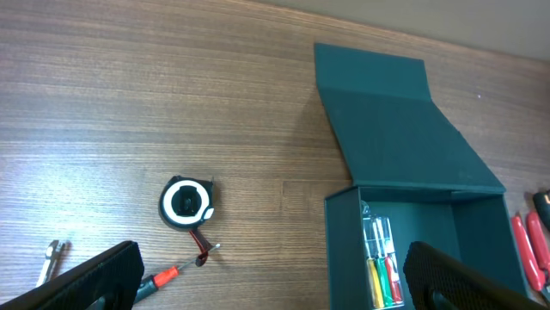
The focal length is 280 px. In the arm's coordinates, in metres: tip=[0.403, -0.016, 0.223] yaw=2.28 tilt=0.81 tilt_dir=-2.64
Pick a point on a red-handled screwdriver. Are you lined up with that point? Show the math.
Red-handled screwdriver: at (153, 282)
Spot straight below the gripper: (228, 251)
Offset right in the picture ≈ -0.073 m
Offset up in the picture ≈ -0.031 m
Picture right, in the arm's axes = (cos(yaw), sin(yaw)) = (cos(2.28), sin(2.28)) = (-0.651, 0.759)
Picture up, in the arm's axes = (-sin(yaw), cos(yaw)) = (-0.759, -0.651)
Move = offset right × picture right + offset up × picture up = -0.073 × (-0.651, 0.759) + (-0.031) × (-0.759, -0.651) = (0.071, -0.035) m
Goal = tip + move = (0.403, -0.016) + (0.071, -0.035) = (0.474, -0.051) m
Distance to move = √(0.071² + (-0.035)²) = 0.079 m
Lined up (within 0.02 m)? 0.079 ≥ 0.02, so no
